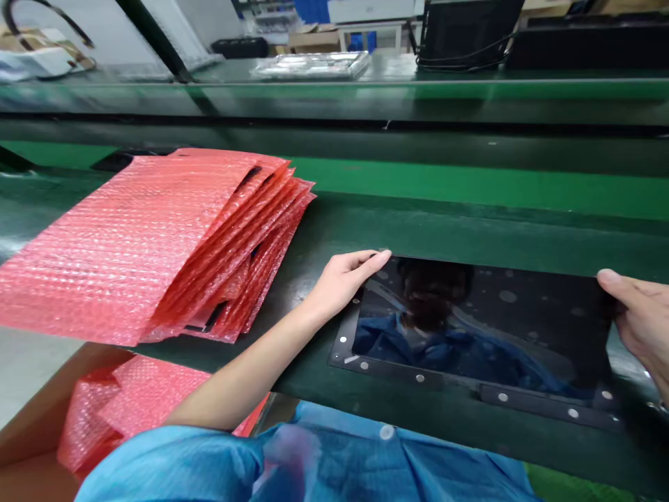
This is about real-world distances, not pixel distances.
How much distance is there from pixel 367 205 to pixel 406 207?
0.217 feet

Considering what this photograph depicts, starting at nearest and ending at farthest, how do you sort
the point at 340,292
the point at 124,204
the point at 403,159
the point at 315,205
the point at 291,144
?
the point at 340,292
the point at 124,204
the point at 315,205
the point at 403,159
the point at 291,144

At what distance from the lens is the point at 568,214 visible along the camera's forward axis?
0.321 metres

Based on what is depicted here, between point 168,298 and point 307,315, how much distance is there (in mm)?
136

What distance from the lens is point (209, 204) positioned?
26.6cm

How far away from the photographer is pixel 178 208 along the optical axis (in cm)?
27.0

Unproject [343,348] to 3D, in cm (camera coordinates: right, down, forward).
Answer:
(1.1, 14.9, 26.9)

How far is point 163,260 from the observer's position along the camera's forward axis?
0.760 ft

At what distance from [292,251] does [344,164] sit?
0.933ft

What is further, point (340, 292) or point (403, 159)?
point (403, 159)

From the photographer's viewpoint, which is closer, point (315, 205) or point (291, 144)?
point (315, 205)

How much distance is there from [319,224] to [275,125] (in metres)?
0.576

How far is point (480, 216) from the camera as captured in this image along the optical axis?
0.346 metres

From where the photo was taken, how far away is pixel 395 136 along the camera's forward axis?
655 mm

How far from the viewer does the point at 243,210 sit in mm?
284

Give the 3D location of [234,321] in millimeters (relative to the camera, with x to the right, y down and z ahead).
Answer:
(-122, 115, 303)

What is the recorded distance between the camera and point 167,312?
9.80 inches

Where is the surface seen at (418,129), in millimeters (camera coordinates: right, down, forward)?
(238, -453, 625)

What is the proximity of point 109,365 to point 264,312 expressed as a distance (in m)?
0.582

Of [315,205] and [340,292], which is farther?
[315,205]

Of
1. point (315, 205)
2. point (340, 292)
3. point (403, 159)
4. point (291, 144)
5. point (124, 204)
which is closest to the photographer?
point (340, 292)

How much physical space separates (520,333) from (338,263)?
20.7 cm

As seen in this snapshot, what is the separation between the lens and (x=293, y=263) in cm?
36.1
